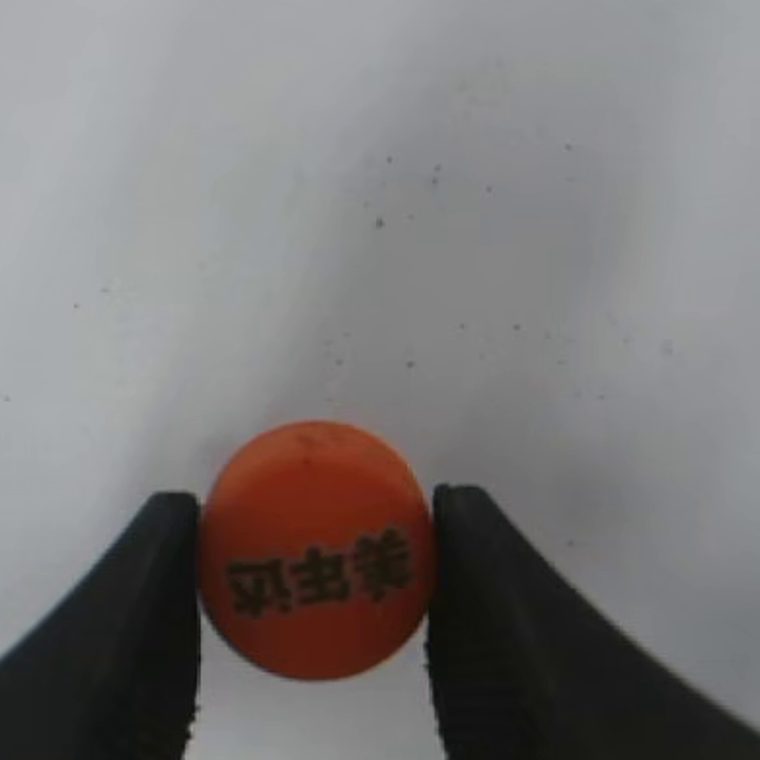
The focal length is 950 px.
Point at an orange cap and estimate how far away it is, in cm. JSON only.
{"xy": [314, 548], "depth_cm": 10.9}
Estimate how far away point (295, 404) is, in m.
0.14
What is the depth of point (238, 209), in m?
0.14
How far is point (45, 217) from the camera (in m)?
0.14
